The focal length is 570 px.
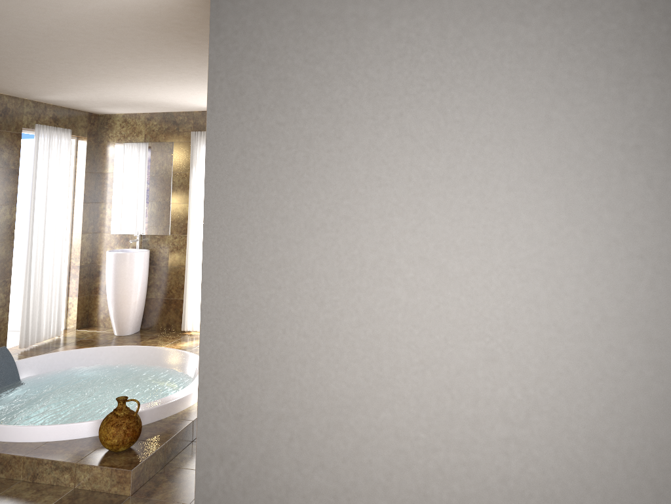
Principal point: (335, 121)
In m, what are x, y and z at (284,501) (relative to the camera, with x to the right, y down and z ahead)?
(-0.19, 1.43, 2.13)

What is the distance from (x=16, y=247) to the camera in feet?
21.7

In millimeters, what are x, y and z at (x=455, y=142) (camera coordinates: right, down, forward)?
(453, 80, 2146)

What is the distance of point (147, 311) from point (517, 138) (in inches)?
221

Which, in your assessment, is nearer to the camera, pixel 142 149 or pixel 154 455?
pixel 154 455

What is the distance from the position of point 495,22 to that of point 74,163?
19.4ft

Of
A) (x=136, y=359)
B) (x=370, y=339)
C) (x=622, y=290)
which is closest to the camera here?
(x=622, y=290)

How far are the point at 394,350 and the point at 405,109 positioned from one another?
903 millimetres

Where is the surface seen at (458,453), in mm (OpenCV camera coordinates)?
(437, 1179, 2013)

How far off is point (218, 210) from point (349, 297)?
64cm

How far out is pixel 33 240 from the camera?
5801 millimetres

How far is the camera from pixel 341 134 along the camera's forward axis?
2255 mm

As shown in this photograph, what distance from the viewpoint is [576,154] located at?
6.70ft

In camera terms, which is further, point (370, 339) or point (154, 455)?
point (154, 455)

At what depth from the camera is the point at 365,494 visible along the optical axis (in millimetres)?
2069

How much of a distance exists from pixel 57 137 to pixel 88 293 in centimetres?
191

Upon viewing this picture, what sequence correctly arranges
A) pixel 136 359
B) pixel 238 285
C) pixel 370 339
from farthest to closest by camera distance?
1. pixel 136 359
2. pixel 238 285
3. pixel 370 339

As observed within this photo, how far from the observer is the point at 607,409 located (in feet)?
6.30

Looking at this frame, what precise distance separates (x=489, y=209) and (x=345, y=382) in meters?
0.85

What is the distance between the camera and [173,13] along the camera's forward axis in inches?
119

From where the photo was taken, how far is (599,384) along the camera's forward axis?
193 centimetres

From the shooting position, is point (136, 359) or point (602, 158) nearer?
point (602, 158)

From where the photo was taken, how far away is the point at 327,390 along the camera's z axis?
2146 mm
